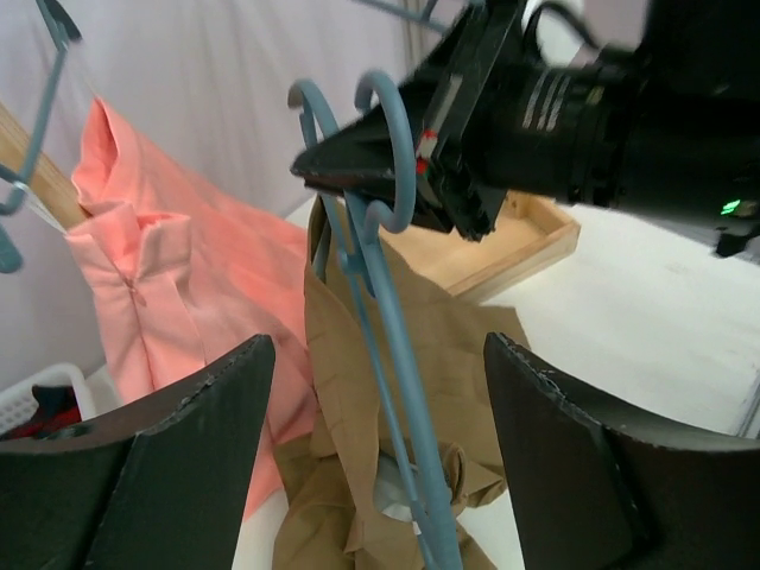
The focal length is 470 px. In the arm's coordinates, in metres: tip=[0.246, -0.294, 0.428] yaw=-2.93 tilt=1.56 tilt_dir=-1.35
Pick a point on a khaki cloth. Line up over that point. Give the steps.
Khaki cloth: at (334, 527)
Going straight down, the gripper lands at: (445, 556)
Error right in the image ≈ -0.115 m
Error up in the image ≈ 0.029 m
Image right, in the arm's axes = (cos(yaw), sin(yaw)) = (cos(-2.93), sin(-2.93)) = (-0.978, -0.210)
Image up, in the arm's axes = (-sin(yaw), cos(yaw)) = (0.210, -0.978)
Move = error right × image right + error up × image up = -0.115 × (-0.978, -0.210) + 0.029 × (0.210, -0.978) = (0.119, -0.004) m
Goal = tip + move = (0.246, -0.294) + (0.119, -0.004) = (0.365, -0.298) m
Length of the move = √(0.119² + (-0.004)²) = 0.119 m
Already lined up (within 0.02 m)? 0.119 ≥ 0.02, so no
